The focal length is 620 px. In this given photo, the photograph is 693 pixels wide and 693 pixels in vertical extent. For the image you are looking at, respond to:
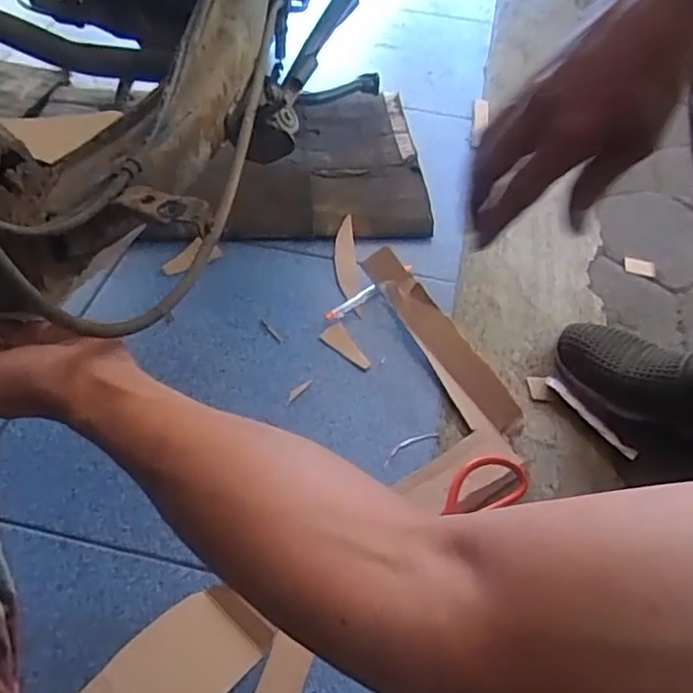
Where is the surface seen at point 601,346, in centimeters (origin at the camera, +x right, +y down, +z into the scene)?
(28.4, -0.1, 68.8)

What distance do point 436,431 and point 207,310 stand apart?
28.7 cm

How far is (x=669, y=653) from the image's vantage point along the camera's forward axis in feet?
0.49

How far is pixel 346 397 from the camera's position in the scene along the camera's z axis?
635 millimetres

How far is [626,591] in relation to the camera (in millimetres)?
161

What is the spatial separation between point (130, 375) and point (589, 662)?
0.29m

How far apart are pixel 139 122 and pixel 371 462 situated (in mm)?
350

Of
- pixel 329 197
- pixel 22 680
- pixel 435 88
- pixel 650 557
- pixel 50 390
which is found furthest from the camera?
pixel 435 88

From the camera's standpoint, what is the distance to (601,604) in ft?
0.54

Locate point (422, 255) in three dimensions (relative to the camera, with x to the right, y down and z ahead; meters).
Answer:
(0.099, -0.118, 0.798)

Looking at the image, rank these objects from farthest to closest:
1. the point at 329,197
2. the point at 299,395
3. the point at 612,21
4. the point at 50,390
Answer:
1. the point at 329,197
2. the point at 299,395
3. the point at 50,390
4. the point at 612,21

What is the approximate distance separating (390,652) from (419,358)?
1.585 feet

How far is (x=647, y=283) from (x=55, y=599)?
0.77 meters

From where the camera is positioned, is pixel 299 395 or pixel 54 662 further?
pixel 299 395

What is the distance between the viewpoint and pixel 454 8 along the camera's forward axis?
132.6 centimetres

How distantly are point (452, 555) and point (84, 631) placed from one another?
0.37m

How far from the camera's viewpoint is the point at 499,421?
0.63 m

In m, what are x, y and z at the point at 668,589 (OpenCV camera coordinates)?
(0.081, 0.061, 0.155)

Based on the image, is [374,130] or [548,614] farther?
[374,130]

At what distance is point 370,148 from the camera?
91.6cm

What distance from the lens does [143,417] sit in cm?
32.7

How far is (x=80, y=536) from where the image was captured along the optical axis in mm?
520

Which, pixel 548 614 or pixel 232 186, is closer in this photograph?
pixel 548 614
